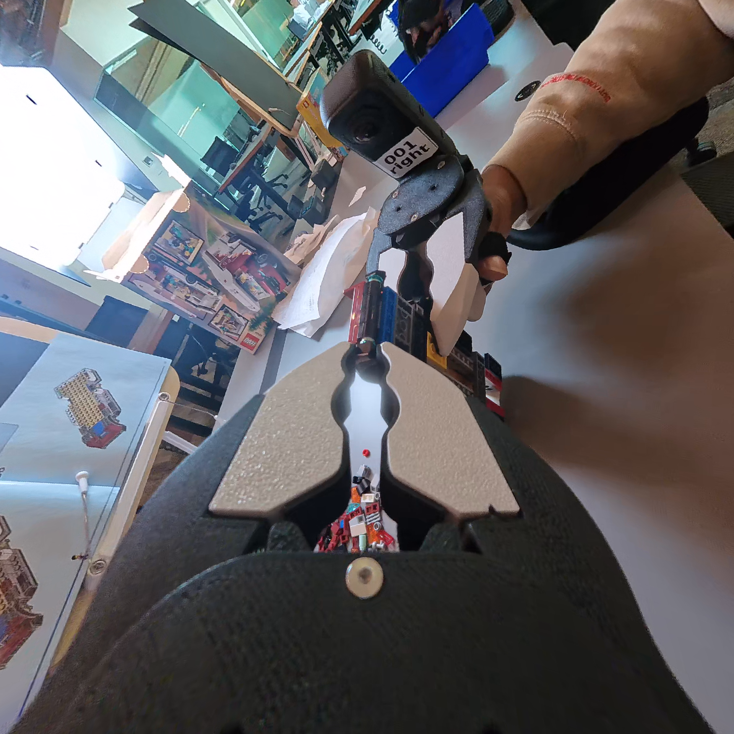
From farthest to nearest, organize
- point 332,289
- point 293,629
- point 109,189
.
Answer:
1. point 109,189
2. point 332,289
3. point 293,629

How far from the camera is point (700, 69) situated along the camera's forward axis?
236 millimetres

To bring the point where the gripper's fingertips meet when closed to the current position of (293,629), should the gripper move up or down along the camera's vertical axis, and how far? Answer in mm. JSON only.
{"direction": "down", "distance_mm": 47}

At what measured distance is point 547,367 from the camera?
264 millimetres

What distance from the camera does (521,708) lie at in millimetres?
38

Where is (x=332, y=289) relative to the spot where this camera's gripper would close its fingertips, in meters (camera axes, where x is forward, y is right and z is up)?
(0.374, -0.058, 0.121)

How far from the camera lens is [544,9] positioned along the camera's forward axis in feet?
2.29

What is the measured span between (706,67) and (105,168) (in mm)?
847

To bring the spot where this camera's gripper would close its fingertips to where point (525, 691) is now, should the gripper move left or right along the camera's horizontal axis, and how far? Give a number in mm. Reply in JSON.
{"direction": "right", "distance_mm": 21}

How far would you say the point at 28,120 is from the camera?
0.46 m

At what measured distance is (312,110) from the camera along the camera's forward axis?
93.3cm

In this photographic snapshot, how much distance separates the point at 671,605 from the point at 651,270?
229mm

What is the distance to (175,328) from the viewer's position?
1.91 metres

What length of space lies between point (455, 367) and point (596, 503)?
12.9 cm

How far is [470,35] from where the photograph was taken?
61.6 cm

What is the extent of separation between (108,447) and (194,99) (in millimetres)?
6736

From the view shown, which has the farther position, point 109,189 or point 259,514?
point 109,189

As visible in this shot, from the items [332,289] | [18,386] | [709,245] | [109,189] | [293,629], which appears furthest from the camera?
[109,189]

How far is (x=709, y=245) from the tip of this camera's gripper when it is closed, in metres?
0.28

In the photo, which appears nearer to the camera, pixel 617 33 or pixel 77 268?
pixel 617 33

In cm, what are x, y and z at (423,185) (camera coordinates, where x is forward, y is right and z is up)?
(22.6, 4.2, 13.3)

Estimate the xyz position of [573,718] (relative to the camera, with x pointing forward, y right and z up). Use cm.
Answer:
(3.7, 2.5, -4.3)

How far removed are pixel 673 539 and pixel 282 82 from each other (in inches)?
57.76

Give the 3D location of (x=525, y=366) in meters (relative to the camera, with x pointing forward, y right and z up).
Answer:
(0.277, 0.142, 0.001)

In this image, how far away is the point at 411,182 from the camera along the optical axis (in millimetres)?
237

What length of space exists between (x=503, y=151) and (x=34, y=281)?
17.205ft

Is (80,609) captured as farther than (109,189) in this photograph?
No
